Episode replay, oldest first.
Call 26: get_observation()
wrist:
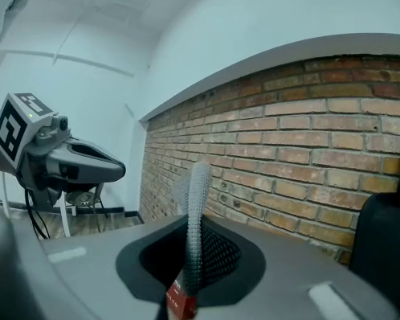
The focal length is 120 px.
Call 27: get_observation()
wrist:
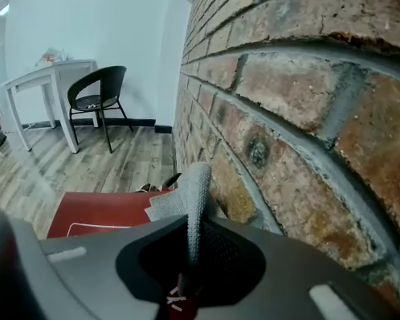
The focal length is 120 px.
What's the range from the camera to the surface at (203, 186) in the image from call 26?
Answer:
0.11 metres.
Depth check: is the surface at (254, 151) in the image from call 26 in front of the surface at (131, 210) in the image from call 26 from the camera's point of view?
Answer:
Yes.
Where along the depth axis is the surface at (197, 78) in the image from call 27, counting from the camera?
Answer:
Roughly 0.32 metres from the viewpoint.
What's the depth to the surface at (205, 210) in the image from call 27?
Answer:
0.10 metres, roughly.
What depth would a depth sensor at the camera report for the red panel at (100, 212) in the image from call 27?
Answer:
About 0.10 metres from the camera.
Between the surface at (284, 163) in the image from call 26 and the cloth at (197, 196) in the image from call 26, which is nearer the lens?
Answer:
The closer one is the cloth at (197, 196) in the image from call 26.
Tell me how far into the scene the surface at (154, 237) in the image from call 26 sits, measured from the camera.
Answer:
Depth: 0.06 metres.
